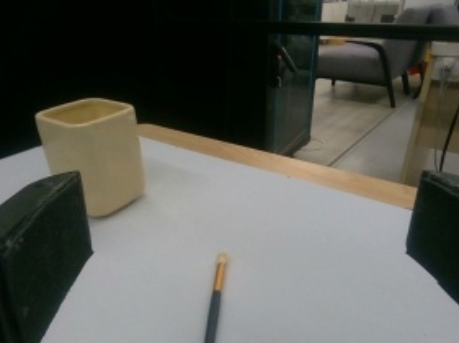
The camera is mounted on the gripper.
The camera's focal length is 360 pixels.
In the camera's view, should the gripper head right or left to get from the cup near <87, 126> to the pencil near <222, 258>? Right.
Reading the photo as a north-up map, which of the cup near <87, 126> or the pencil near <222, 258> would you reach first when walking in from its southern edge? The pencil.
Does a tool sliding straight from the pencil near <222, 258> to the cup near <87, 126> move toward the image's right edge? No.
